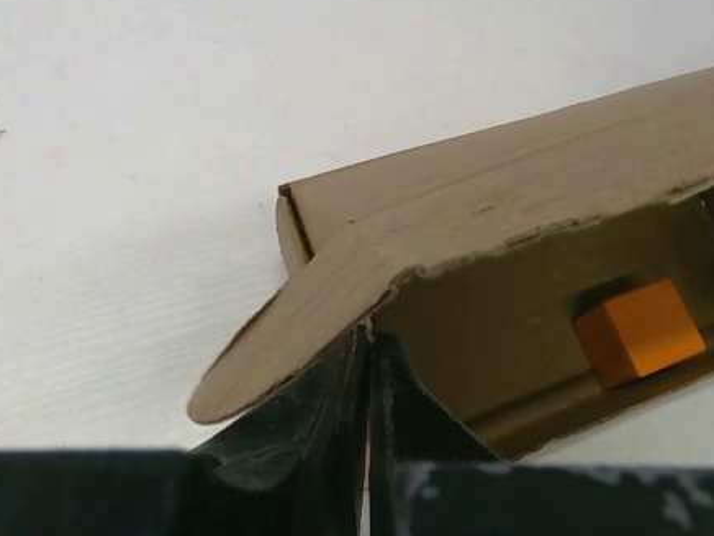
Q: Depth of the spot at 180,338 from the viewer?
A: 233 millimetres
Q: Depth of the spot at 416,9 from the viewer?
A: 298 millimetres
Q: Depth of the spot at 71,446 from the viewer?
A: 217 millimetres
Q: Depth of the spot at 321,402 from the viewer?
A: 98 millimetres
Q: Depth of the spot at 298,390 from the viewer?
A: 103 millimetres
Q: Depth of the spot at 703,327 from the viewer?
A: 251 millimetres
Q: depth of the spot at 564,90
A: 289 millimetres
Q: what is distance between the spot at 416,9 and the spot at 703,327
A: 189 millimetres
